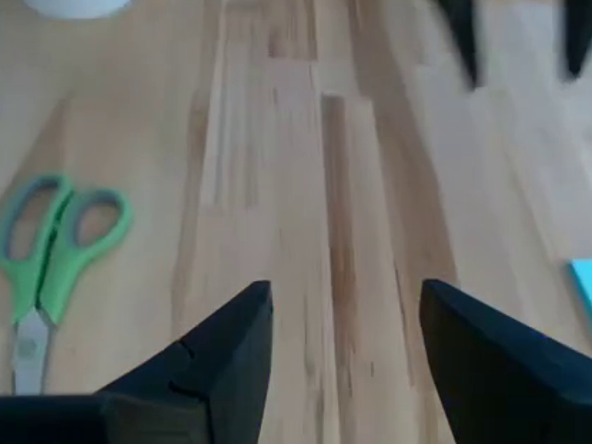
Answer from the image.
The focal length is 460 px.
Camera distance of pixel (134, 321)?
About 26.9cm.
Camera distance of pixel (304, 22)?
About 42.5cm.
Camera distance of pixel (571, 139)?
About 39.1cm.
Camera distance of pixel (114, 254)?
About 28.8cm.
